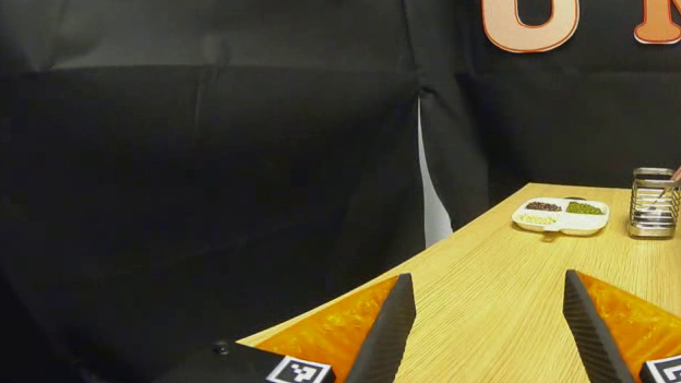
- Pixel (260, 225) closer than pixel (546, 244)?
Options: Yes | No
- No
- Which is further off, pixel (535, 91) or pixel (464, 232)?
Options: pixel (464, 232) | pixel (535, 91)
- pixel (535, 91)
- What's the camera's distance to pixel (373, 24)?
Options: 51.5 cm | 84.7 cm | 139.6 cm | 229.9 cm
- 84.7 cm
- Where along the depth axis is pixel (474, 33), counting from the camera?
Options: 20.1 cm | 41.0 cm | 83.9 cm
- 83.9 cm
- What's the camera depth reading for pixel (202, 91)?
Options: 29.0 cm | 14.2 cm | 59.2 cm
- 59.2 cm
